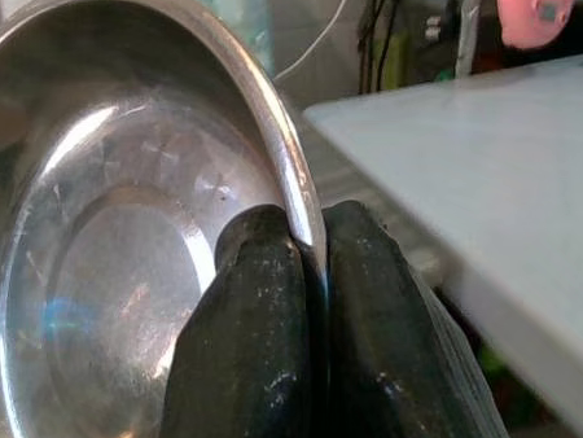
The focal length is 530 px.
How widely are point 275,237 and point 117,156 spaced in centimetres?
9.8

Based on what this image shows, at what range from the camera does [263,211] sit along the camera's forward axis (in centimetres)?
8.7

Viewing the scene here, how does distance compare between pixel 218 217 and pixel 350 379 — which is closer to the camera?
pixel 350 379

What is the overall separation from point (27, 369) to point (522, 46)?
54.2 cm

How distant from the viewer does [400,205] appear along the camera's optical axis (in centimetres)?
36.1

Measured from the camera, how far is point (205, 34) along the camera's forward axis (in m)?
0.094

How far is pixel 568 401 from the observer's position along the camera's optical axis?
0.221 metres

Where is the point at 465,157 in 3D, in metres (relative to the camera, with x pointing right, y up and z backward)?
(0.137, 0.049, -0.419)

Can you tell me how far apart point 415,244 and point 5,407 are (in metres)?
0.222

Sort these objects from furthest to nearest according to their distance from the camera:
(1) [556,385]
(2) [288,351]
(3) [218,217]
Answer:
(1) [556,385] > (3) [218,217] > (2) [288,351]

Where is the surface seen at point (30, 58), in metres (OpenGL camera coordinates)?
(-0.074, 0.046, -0.146)

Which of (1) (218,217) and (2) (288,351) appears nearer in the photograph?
(2) (288,351)

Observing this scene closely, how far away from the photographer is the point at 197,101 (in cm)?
13.6

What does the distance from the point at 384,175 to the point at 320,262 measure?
33.6 centimetres

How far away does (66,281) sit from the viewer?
0.551 feet

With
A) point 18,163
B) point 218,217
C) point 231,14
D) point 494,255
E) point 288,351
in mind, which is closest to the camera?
point 288,351

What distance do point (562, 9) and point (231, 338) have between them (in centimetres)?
60.9

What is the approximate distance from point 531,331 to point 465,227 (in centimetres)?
9.3

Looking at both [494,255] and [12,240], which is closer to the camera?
[12,240]

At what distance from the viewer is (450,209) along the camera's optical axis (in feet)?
1.137

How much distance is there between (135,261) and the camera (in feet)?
0.492

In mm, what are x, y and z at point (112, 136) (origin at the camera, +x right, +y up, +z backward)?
(-55, 25, -159)

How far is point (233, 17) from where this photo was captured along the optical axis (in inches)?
17.86
